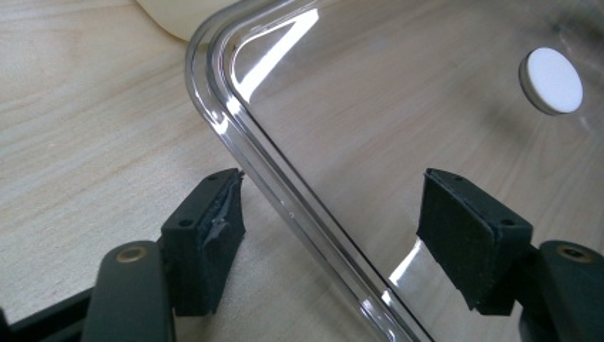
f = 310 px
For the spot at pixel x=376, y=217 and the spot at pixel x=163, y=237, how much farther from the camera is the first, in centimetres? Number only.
6.3
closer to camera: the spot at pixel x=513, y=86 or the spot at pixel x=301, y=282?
spot at pixel x=301, y=282
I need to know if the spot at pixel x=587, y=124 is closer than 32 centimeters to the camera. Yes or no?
Yes.
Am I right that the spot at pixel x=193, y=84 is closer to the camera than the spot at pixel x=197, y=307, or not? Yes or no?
No.
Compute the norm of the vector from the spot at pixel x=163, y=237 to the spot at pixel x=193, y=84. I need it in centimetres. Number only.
8.3
